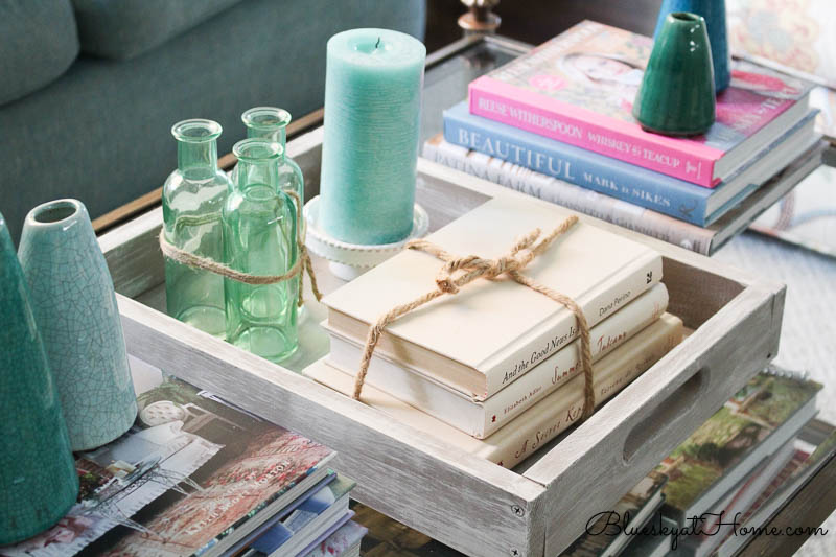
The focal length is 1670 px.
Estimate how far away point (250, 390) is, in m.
1.11
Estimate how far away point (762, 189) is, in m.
1.42
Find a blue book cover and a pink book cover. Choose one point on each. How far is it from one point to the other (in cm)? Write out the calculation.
Blue book cover: pixel (591, 167), depth: about 137.8 cm
Pink book cover: pixel (607, 90), depth: about 144.3 cm
Offset across the image: about 7.4 cm
Depth offset = 144.3 - 137.8 = 6.5 cm
Total distance = sqrt(offset across the image^2 + depth offset^2) = sqrt(7.4^2 + 6.5^2) = 9.8 cm
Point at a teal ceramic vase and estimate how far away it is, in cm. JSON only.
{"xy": [78, 321], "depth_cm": 96.2}
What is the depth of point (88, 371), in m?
0.97
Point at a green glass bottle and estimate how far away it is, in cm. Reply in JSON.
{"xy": [259, 253], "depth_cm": 118.5}
